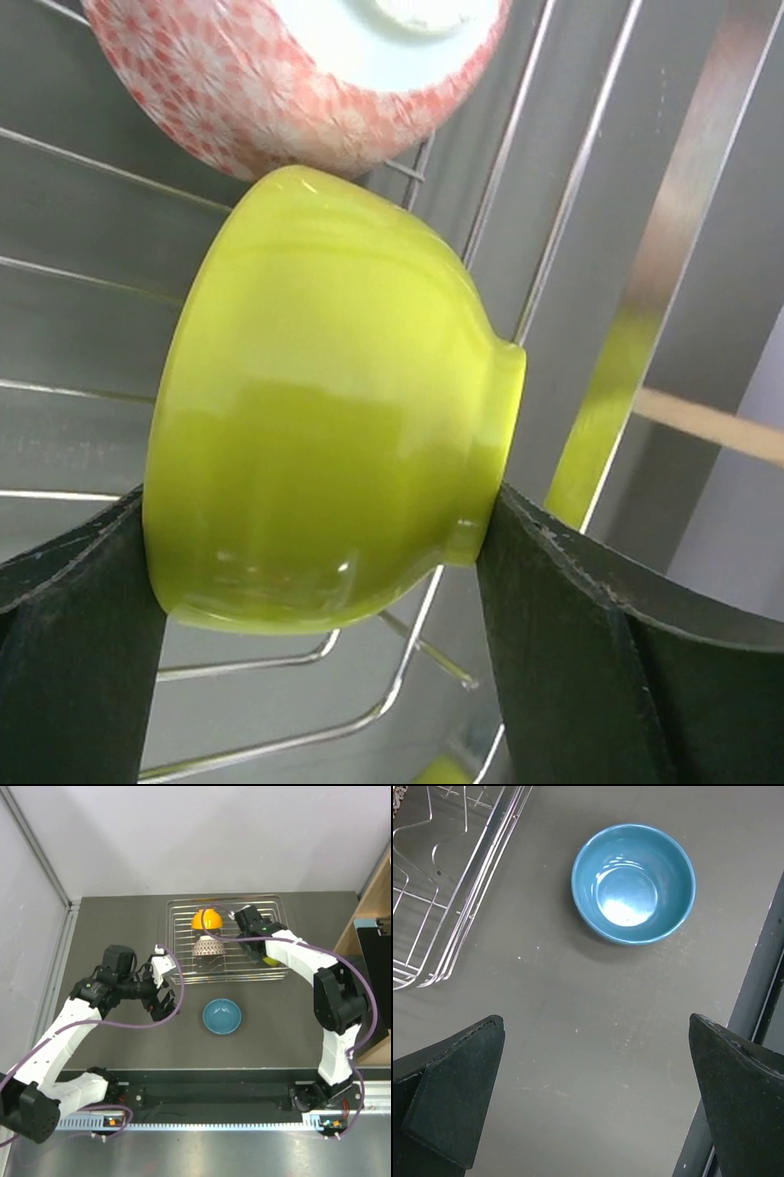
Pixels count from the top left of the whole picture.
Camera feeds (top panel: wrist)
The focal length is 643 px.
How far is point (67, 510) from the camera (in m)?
0.208
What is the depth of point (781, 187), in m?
0.383
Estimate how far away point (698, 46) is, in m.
0.303
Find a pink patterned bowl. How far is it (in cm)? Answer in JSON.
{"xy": [296, 74], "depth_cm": 13.7}
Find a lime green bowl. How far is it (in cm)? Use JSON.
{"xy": [329, 459], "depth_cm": 11.0}
